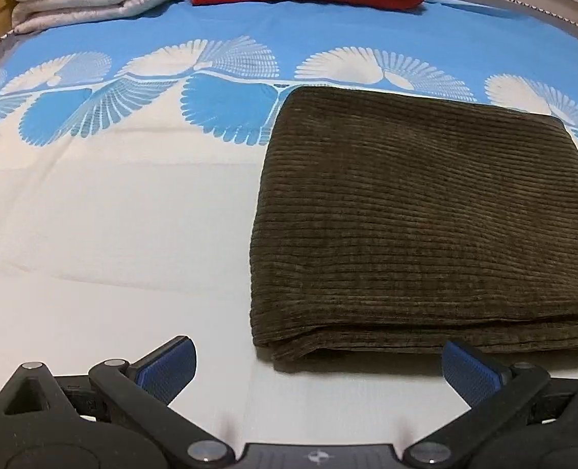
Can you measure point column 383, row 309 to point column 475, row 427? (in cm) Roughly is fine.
16 centimetres
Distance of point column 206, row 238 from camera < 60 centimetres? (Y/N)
Y
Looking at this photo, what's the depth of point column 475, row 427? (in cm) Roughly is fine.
6 centimetres
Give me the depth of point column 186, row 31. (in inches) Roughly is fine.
26 inches
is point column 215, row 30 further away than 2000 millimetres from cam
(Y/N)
N
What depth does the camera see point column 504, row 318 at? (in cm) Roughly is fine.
21 centimetres
